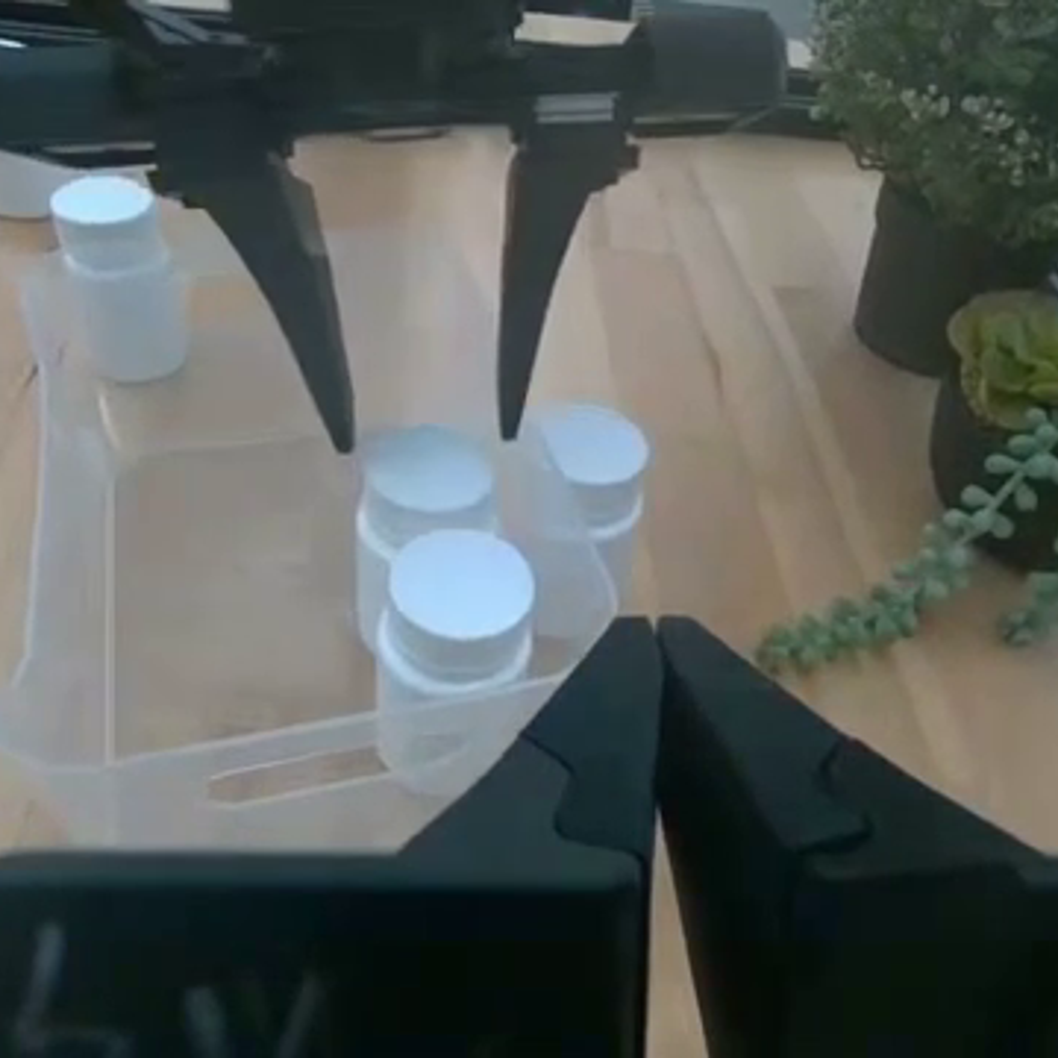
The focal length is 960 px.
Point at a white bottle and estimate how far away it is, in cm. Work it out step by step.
Pixel: (127, 283)
Opposite edges: (70, 292), (172, 263)
Apparent size = sqrt((172 - 70)^2 + (292 - 263)^2) = 106 px
Real size: about 3.8 cm
Depth = focal length * real size / apparent size = 960 * 3.8 / 106 = 34.4 cm
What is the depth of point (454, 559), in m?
0.239
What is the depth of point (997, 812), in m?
0.292
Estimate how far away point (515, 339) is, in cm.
24.6
